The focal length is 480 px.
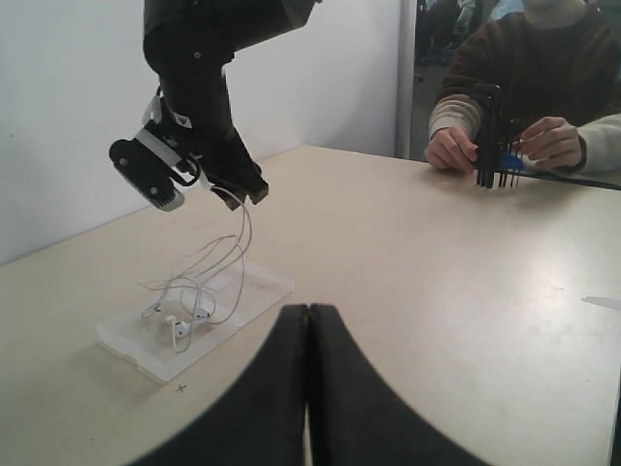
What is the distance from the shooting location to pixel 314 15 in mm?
1083

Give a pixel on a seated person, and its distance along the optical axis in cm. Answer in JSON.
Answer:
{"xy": [529, 107], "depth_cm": 116.2}

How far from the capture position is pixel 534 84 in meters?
1.154

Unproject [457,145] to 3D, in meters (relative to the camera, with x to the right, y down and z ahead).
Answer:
(0.269, -0.119, 0.867)

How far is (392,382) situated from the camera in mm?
417

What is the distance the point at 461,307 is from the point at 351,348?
0.457m

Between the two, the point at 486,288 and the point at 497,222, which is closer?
the point at 486,288

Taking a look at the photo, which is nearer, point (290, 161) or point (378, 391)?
point (378, 391)

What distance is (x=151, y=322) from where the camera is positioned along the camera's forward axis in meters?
0.509

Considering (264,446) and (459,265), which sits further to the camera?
(459,265)

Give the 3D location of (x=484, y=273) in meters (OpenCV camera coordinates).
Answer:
(0.212, 0.075, 0.577)

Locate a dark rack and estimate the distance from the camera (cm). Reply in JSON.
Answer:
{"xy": [495, 155], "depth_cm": 83.7}

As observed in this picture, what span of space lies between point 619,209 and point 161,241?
2.270 feet

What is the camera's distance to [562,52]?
1118 millimetres

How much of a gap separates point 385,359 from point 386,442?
399 millimetres

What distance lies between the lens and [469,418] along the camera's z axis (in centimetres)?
37.9

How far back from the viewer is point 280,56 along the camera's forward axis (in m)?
1.020

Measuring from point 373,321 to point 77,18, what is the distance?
1.837ft

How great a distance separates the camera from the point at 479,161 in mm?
852
